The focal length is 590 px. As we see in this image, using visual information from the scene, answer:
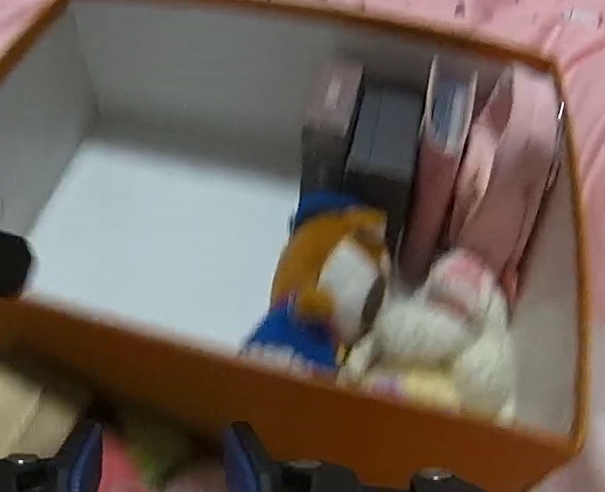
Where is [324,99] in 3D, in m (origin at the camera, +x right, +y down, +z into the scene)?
(0.014, -0.077, 0.307)

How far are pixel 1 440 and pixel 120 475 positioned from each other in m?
0.052

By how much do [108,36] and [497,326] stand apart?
292 mm

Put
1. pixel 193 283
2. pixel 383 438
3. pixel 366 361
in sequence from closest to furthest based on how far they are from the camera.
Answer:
pixel 383 438 < pixel 366 361 < pixel 193 283

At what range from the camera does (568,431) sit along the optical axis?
0.188 meters

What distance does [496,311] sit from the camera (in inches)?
11.04

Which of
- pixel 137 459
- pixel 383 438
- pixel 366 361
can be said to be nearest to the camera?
pixel 383 438

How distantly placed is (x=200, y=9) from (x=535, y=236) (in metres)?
0.227

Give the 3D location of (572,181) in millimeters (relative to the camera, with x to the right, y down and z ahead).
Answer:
(125, -31, 250)

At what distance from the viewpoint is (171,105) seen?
400mm

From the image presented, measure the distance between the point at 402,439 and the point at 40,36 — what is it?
29.7 centimetres

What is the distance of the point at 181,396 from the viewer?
0.220 meters

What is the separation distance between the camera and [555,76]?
0.293m

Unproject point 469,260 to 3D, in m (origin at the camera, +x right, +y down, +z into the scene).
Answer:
(0.086, 0.006, 0.297)

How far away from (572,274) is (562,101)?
9.5cm

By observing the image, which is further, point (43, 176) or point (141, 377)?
point (43, 176)

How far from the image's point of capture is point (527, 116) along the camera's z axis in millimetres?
261

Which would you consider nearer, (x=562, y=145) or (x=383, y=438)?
(x=383, y=438)

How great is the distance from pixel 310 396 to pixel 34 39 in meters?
0.264

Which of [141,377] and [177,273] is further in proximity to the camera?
[177,273]

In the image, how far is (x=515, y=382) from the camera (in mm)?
245

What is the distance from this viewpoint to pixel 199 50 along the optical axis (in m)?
0.356

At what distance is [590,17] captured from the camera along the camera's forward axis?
441 millimetres
